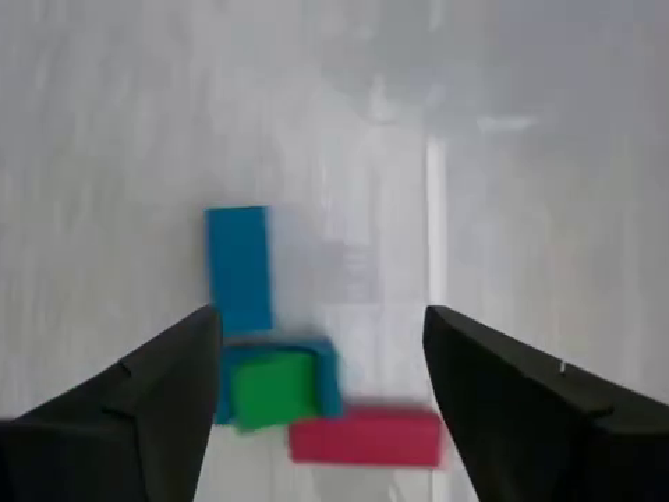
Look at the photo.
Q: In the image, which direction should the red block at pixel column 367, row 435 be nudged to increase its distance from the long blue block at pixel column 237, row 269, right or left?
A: right
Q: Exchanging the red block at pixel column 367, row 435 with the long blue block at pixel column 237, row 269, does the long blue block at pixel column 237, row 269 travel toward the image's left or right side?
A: right
